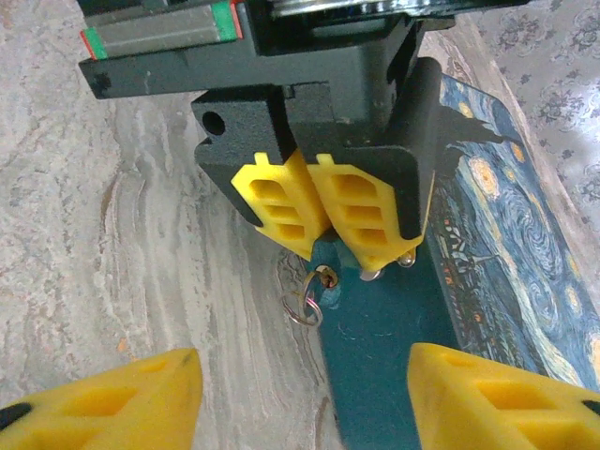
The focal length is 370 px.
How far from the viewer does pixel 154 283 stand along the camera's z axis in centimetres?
14.6

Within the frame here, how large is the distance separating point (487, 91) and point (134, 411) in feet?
1.613

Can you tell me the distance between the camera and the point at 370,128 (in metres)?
0.069

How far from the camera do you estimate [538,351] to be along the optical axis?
0.473 feet

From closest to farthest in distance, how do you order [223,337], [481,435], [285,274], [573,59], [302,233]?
[481,435] < [302,233] < [223,337] < [285,274] < [573,59]

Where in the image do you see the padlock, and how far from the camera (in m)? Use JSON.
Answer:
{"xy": [328, 278], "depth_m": 0.128}

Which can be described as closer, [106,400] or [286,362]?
[106,400]

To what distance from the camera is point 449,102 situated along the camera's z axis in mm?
182

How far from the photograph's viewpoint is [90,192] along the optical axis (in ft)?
0.473

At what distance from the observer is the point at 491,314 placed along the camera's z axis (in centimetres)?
13.5

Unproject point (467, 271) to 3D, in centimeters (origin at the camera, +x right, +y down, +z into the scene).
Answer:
(6.2, 1.7, 13.6)

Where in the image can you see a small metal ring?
(304,309)

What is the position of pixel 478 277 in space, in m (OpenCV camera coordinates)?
(0.068, 0.020, 0.139)

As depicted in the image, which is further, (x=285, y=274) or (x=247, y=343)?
(x=285, y=274)

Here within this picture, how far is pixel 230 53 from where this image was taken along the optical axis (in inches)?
2.69

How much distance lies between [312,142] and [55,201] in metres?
0.113

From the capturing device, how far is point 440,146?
0.159 meters

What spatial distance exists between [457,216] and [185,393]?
11.7cm

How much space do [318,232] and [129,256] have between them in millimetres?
80
